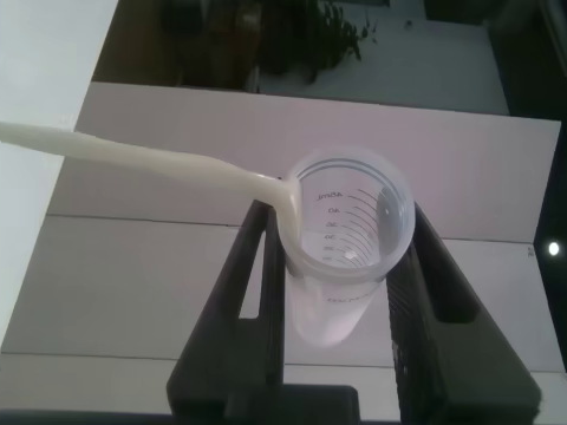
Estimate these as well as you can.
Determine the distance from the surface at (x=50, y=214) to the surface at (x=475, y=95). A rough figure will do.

Somewhere around 368 centimetres.

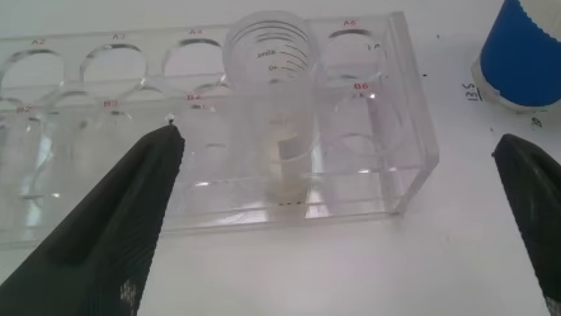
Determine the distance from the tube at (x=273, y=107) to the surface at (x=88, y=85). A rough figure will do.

Somewhere around 9 centimetres.

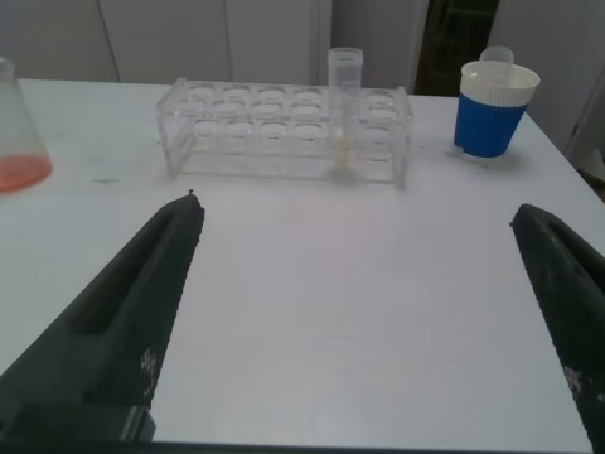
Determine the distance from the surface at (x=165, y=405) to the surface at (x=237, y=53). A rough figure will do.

Somewhere around 127 centimetres.

